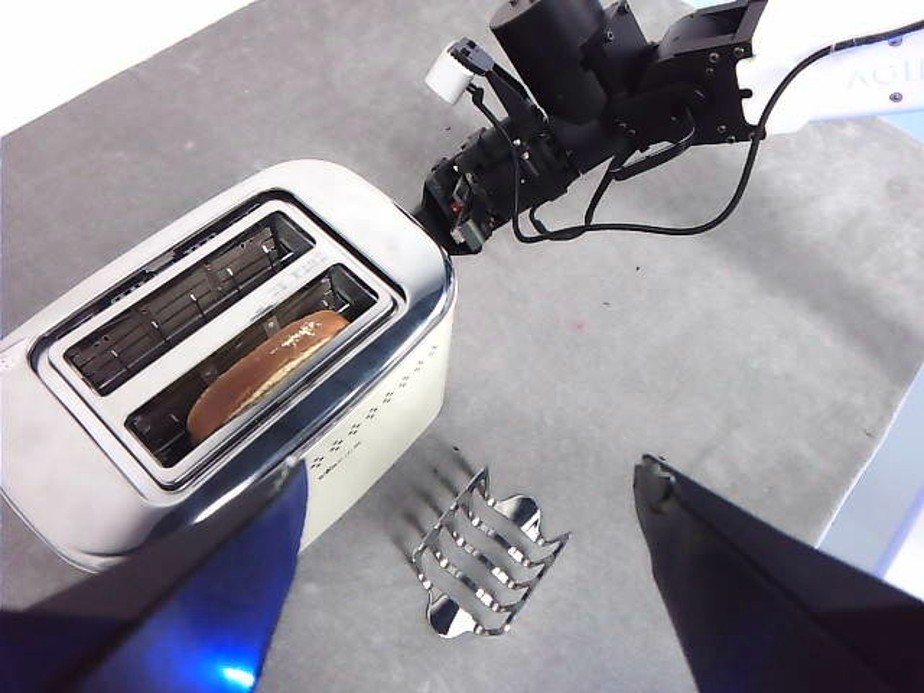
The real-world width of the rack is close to 9 centimeters.
